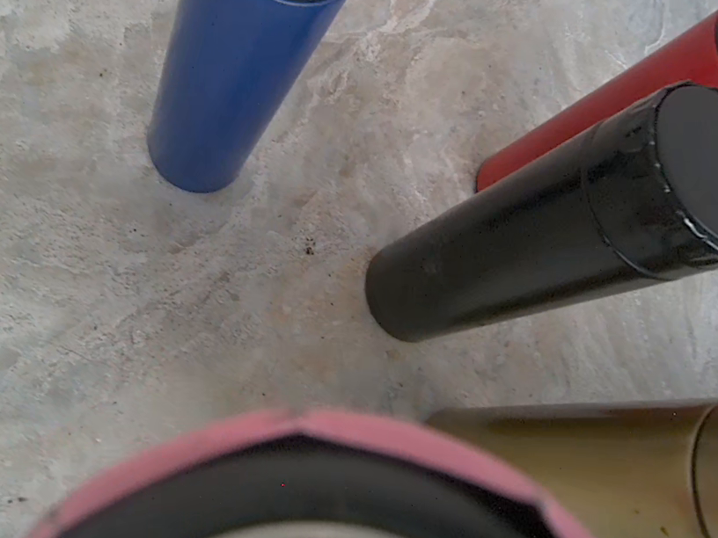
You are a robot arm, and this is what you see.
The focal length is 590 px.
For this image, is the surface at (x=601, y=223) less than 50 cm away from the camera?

Yes.

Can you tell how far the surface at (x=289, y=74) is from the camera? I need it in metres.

0.250 m.

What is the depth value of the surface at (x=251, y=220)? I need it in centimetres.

37.4 cm.

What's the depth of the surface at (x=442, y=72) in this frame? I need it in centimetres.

46.6 cm.

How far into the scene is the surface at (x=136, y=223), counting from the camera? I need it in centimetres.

34.2 cm.

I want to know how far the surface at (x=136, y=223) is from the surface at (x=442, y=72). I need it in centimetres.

26.4 cm.

